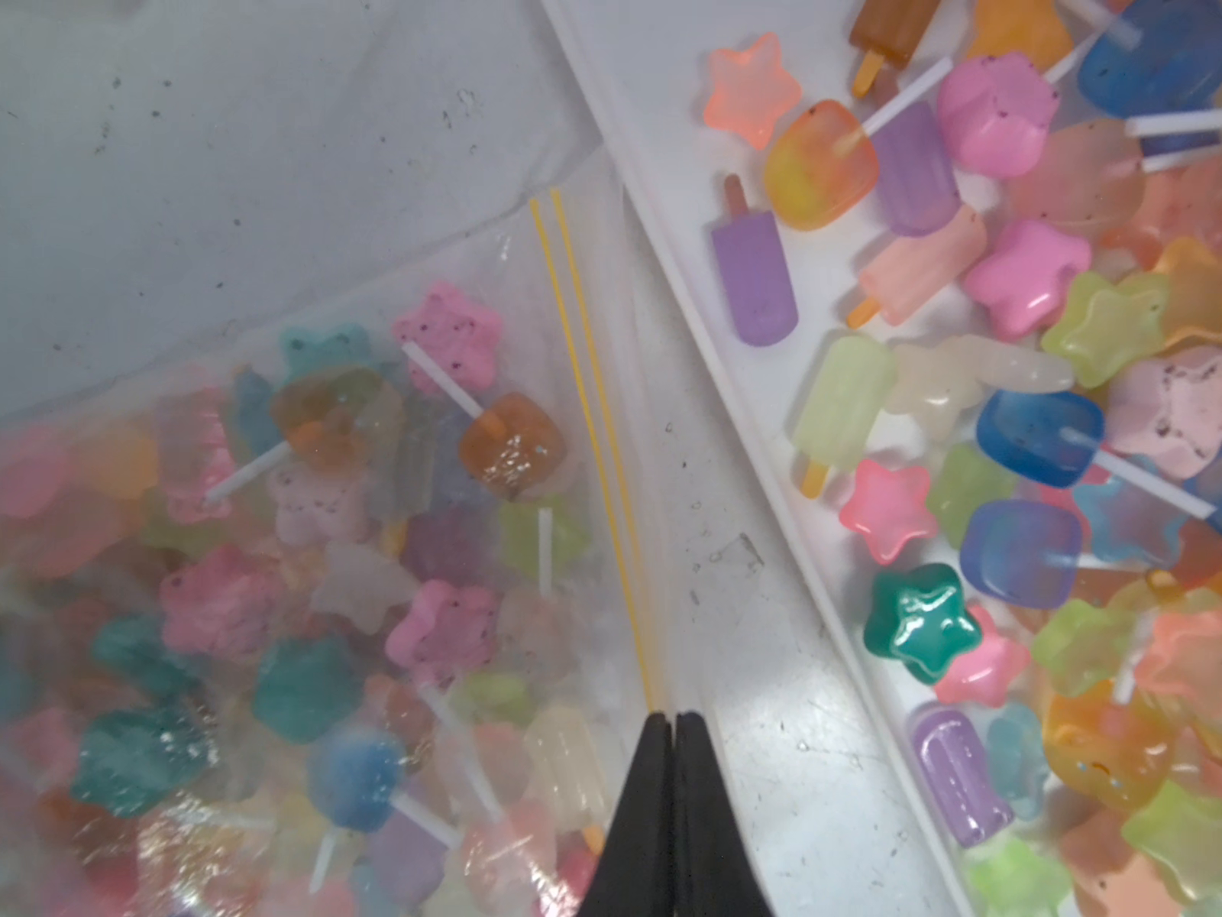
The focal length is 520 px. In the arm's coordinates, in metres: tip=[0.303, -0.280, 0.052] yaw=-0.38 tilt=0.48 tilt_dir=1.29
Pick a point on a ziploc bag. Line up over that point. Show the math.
Ziploc bag: pixel (312, 676)
Spot straight below the gripper: (689, 671)
Error right in the picture ≈ -0.085 m
Error up in the picture ≈ 0.004 m
Picture right, in the arm's axes = (cos(yaw), sin(yaw)) = (cos(-0.38), sin(-0.38)) = (0.929, -0.371)
Picture up, in the arm's axes = (-sin(yaw), cos(yaw)) = (0.371, 0.929)
Move = error right * picture right + error up * picture up = -0.085 * (0.929, -0.371) + 0.004 * (0.371, 0.929) = (-0.077, 0.035) m
New position = tip + move = (0.303, -0.280) + (-0.077, 0.035) = (0.226, -0.245) m
Distance to move = sqrt((-0.077)^2 + 0.035^2) = 0.085 m
Already lined up (within 0.02 m)? 0.085 >= 0.02, so no
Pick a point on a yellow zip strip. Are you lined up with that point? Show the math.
Yellow zip strip: pixel (541, 231)
Spot straight below the gripper: (689, 671)
Error right in the picture ≈ -0.035 m
Error up in the picture ≈ 0.100 m
Picture right, in the arm's axes = (cos(yaw), sin(yaw)) = (cos(-0.38), sin(-0.38)) = (0.929, -0.371)
Picture up, in the arm's axes = (-sin(yaw), cos(yaw)) = (0.371, 0.929)
Move = error right * picture right + error up * picture up = -0.035 * (0.929, -0.371) + 0.100 * (0.371, 0.929) = (0.005, 0.106) m
New position = tip + move = (0.303, -0.280) + (0.005, 0.106) = (0.308, -0.174) m
Distance to move = sqrt(0.005^2 + 0.106^2) = 0.106 m
Lined up (within 0.02 m)? 0.106 >= 0.02, so no
